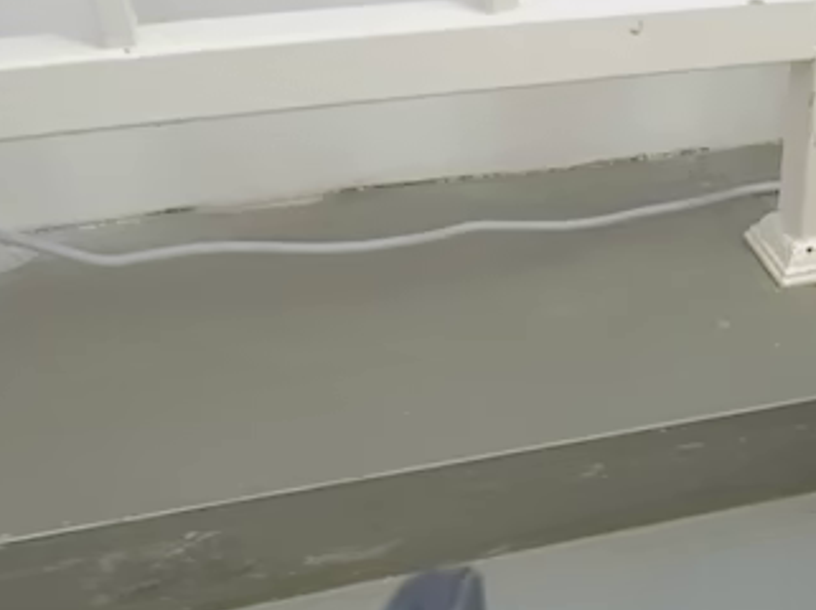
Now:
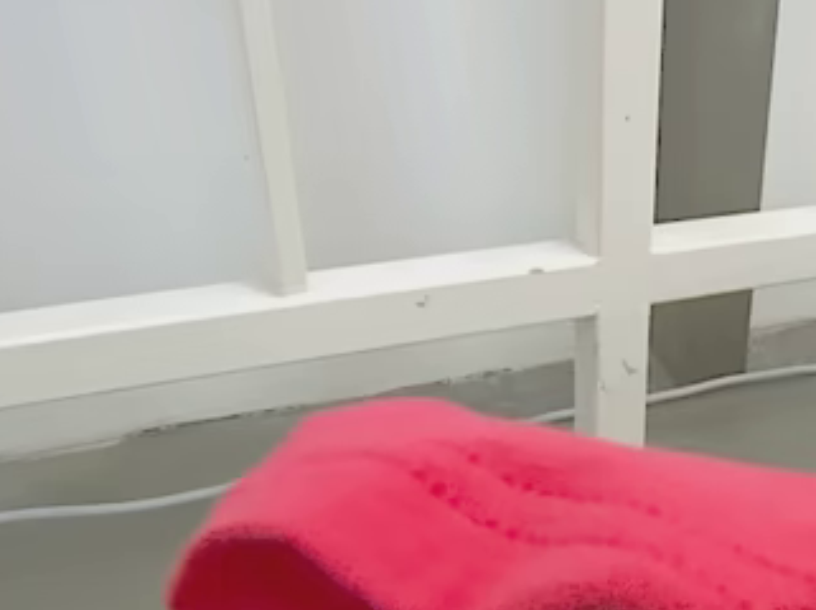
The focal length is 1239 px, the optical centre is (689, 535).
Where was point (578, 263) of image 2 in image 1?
out of view
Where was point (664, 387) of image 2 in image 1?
out of view
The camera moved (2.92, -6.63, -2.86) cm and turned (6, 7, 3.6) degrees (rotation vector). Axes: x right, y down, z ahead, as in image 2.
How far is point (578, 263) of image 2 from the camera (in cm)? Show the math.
Match in image 1: out of view, so can't triangulate
Depth by eye ≈ 76.7 cm
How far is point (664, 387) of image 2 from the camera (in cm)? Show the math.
Match in image 1: out of view, so can't triangulate
Depth by eye ≈ 105.1 cm
